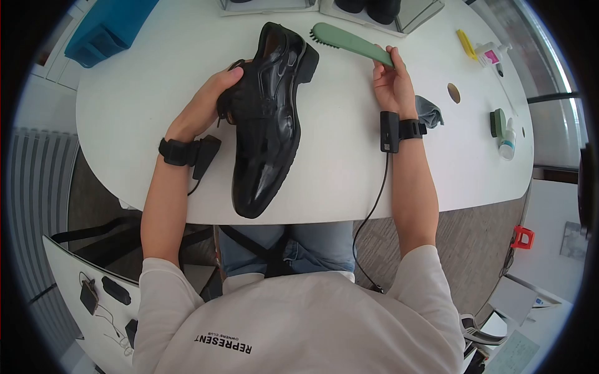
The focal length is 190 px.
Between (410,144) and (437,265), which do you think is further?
(410,144)

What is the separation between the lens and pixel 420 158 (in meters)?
0.30

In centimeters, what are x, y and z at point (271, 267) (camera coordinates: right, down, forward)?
(-6.5, 16.9, 39.9)

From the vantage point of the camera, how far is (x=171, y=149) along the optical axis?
8.58 inches

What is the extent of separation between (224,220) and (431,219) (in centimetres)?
37.3

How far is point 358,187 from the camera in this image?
1.120 feet

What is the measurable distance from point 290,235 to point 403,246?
288 millimetres

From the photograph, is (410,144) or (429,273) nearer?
(429,273)

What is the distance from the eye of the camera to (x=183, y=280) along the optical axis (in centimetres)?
25.4

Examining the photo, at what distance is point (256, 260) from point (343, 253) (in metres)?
0.23

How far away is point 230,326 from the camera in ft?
0.67

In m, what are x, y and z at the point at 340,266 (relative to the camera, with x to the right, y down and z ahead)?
(0.106, 0.200, 0.479)

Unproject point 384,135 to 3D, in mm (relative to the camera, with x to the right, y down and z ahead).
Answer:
(141, -94, 291)

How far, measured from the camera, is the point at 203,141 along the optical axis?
255mm

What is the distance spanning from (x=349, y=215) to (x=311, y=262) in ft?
0.61

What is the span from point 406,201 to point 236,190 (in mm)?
280

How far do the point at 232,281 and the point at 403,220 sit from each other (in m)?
0.40

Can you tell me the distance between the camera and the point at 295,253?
46.0cm

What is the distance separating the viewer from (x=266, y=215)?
328mm

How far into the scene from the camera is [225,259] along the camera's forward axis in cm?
45.3
